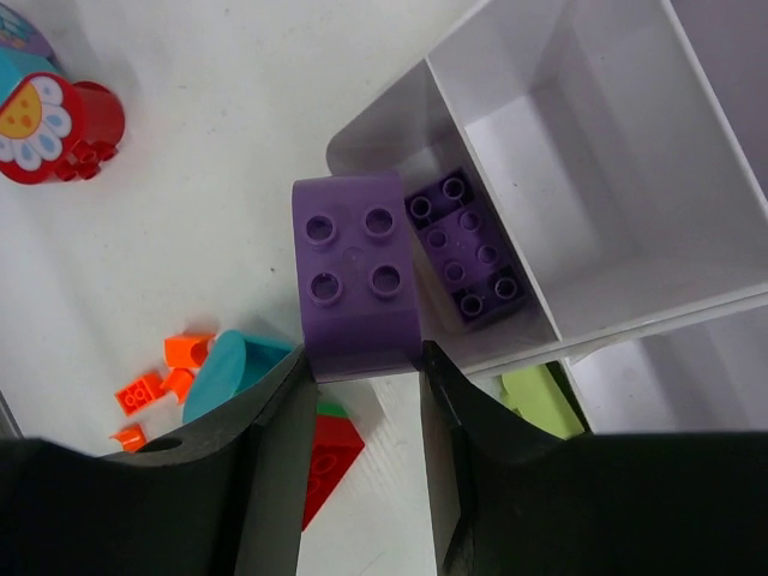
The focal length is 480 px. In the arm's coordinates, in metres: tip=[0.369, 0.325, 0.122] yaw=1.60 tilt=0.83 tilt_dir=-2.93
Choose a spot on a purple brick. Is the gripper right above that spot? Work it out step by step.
Purple brick: pixel (358, 305)
Where the gripper would land: (369, 352)
Gap right in the image: about 0.002 m
Gap up in the image: about 0.017 m
Image right, in the arm's axes = (cos(yaw), sin(yaw)) = (cos(1.60), sin(1.60)) = (-0.029, 1.000)
Image up, in the arm's axes = (-sin(yaw), cos(yaw)) = (-1.000, -0.029)
Move = gap right * image right + gap up * image up = 0.002 * (-0.029, 1.000) + 0.017 * (-1.000, -0.029) = (-0.017, 0.002) m
Goal = tip + move = (0.369, 0.325) + (-0.017, 0.002) = (0.352, 0.327) m
Distance to move = sqrt((-0.017)^2 + 0.002^2) = 0.017 m
Lined up (within 0.02 m)? 0.017 < 0.02, so yes
